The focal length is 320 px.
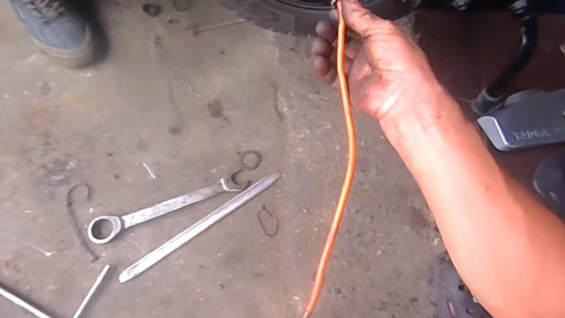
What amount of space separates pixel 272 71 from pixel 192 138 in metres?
0.20

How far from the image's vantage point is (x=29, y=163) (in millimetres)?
537

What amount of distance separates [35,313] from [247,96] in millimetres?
474

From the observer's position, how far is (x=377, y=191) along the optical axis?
21.14 inches

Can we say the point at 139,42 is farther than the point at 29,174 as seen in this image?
Yes

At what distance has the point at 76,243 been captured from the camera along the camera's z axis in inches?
19.78

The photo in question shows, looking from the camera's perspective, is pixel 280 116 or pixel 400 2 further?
pixel 280 116

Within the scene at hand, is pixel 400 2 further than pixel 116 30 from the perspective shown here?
No

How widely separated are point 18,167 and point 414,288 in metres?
0.66

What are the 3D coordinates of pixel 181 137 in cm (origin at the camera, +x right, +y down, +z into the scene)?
(-17.8, -3.8, 56.6)

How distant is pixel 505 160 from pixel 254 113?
1.456 feet

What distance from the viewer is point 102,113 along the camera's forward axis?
57.4cm

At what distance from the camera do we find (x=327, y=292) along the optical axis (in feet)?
1.61

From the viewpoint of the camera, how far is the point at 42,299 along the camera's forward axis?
0.48 m

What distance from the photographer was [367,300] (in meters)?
0.48

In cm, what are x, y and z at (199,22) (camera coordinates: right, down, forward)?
(-16.8, -27.8, 65.2)

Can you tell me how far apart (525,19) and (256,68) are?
0.43 meters

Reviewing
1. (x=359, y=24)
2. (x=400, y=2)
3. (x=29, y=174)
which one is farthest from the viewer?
(x=29, y=174)

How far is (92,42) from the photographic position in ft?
1.93

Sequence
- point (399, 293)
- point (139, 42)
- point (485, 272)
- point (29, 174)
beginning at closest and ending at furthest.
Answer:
point (485, 272), point (399, 293), point (29, 174), point (139, 42)

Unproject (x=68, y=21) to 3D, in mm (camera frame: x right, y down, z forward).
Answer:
(-387, -248, 577)

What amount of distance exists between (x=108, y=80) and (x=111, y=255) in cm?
31.5

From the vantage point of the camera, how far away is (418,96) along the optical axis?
26.6 centimetres
